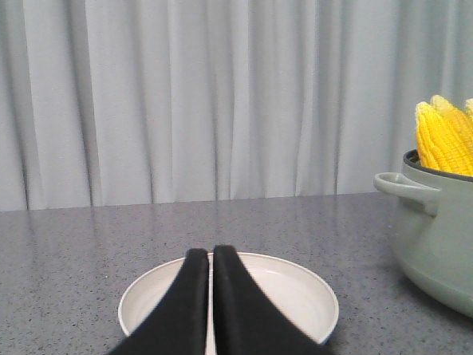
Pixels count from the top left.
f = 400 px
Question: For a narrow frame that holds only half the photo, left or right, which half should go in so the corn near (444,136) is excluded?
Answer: left

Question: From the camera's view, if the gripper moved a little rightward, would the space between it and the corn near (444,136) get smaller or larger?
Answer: smaller

